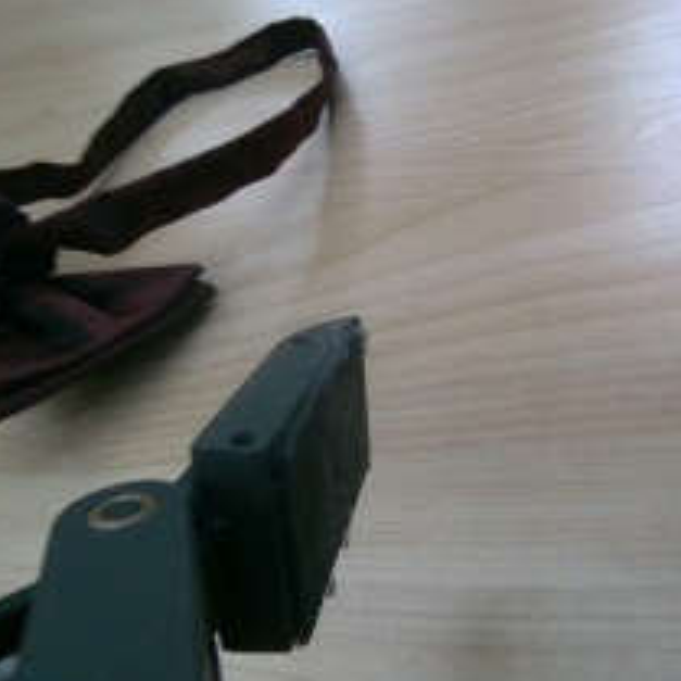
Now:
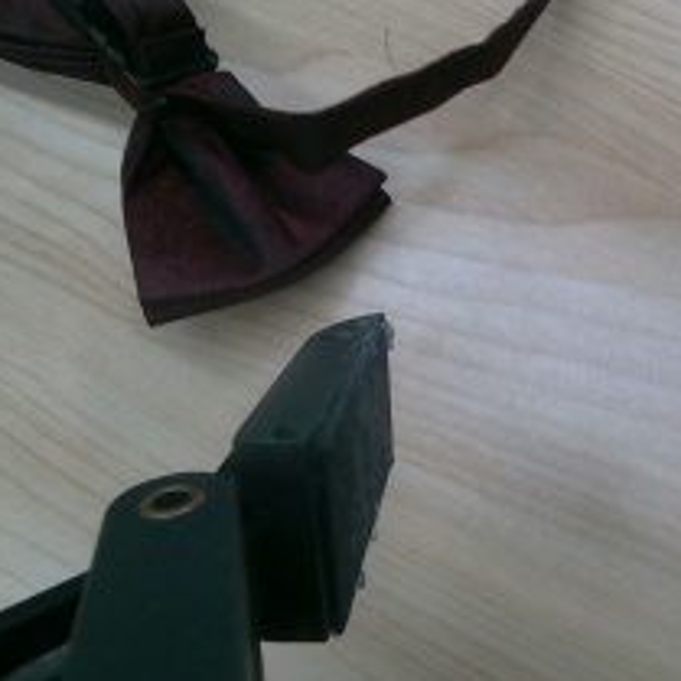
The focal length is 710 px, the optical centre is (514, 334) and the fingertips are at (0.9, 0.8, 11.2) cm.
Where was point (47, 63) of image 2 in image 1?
out of view
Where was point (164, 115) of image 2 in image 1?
[7, 286]
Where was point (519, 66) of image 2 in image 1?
[304, 177]
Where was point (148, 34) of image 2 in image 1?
out of view
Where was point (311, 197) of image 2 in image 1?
[140, 303]
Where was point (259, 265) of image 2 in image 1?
[87, 340]
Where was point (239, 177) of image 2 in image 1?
[68, 300]
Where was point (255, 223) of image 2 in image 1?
[82, 317]
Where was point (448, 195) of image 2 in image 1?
[265, 272]
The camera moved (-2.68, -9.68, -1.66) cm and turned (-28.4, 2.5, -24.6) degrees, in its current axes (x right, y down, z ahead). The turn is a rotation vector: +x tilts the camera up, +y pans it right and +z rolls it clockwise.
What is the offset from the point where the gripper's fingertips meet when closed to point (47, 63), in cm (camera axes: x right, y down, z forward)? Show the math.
In image 1: out of view, so can't triangulate
Depth ≈ 16.4 cm
Right of the camera = (x - centre x) × depth / focal length = (47 - 514) × 16.4 / 710 = -10.8 cm
Down from the camera = (y - centre y) × depth / focal length = (63 - 334) × 16.4 / 710 = -6.3 cm
From the fingertips = (right, down, depth) - fingertips = (-10.8, -6.3, 16.4) - (0.9, 0.8, 11.2) = (-11.7, -7.1, 5.2) cm
Would the fingertips close on that exact spot? no
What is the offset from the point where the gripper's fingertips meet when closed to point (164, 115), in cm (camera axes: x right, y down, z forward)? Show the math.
In image 1: (7, 286)
Lens distortion: small
With the camera's turn undone = (7, 286) rotated by (28.4, -2.5, 24.6) degrees = (-18, -426)
Disparity in y = -426 - 115 = -541 px
Pixels from centre = -426 - 334 = -760 px
Depth = (focal length × move down - pixels from centre × move ahead) / disparity = (710 × (-9.68) - (-760) × (-1.66)) / (-541) = (-6872.8 - 1261.6) / (-541) = -8134.4 / (-541) = 15.0 cm
Right of the camera = (x - centre x) × depth / focal length = (164 - 514) × 15.0 / 710 = -7.4 cm
Down from the camera = (y - centre y) × depth / focal length = (115 - 334) × 15.0 / 710 = -4.6 cm
From the fingertips = (right, down, depth) - fingertips = (-7.4, -4.6, 15.0) - (0.9, 0.8, 11.2) = (-8.3, -5.4, 3.8) cm
Would the fingertips close on that exact spot? no
